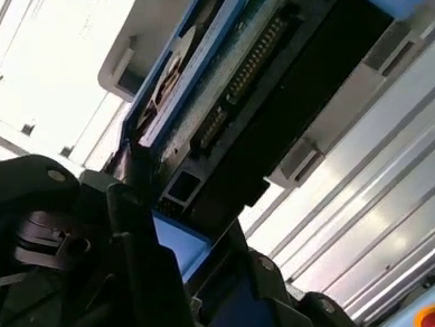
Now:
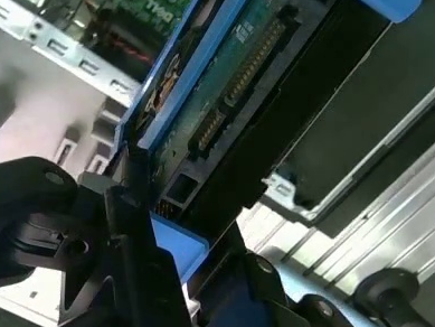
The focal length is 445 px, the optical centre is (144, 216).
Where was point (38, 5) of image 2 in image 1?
out of view
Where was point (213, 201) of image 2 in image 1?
moved
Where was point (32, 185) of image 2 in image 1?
on the gripper
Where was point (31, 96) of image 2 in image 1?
out of view
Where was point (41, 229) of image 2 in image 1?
moved
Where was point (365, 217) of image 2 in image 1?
out of view
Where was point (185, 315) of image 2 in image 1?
on the gripper
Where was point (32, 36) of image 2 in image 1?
out of view
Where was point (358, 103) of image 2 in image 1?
out of view
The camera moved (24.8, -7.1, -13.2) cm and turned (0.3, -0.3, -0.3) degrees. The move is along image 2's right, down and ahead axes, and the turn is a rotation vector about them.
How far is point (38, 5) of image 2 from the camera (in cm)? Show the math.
In image 1: out of view, so can't triangulate
Depth ~ 26.7 cm
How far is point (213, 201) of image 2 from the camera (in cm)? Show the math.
In image 1: it moved, so can't triangulate
Depth ~ 13.2 cm
